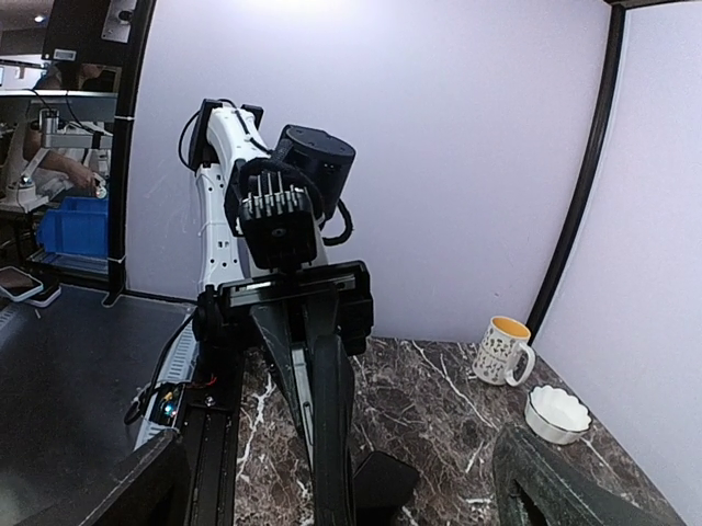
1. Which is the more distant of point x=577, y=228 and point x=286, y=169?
point x=577, y=228
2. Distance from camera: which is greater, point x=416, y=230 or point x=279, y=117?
point x=416, y=230
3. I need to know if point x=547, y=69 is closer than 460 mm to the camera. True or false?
false
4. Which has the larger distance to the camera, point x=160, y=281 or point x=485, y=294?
point x=485, y=294
